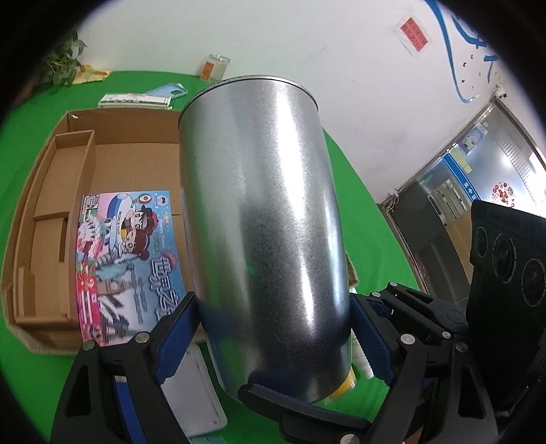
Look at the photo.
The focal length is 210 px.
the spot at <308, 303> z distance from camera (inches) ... 3.4
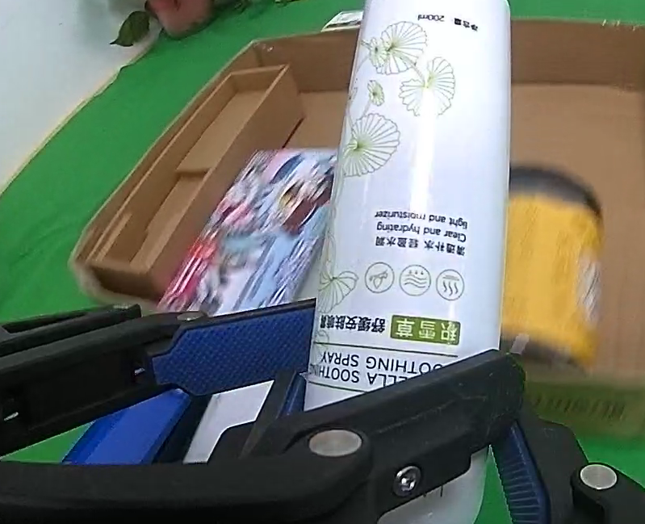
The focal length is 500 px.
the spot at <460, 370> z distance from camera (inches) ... 3.5
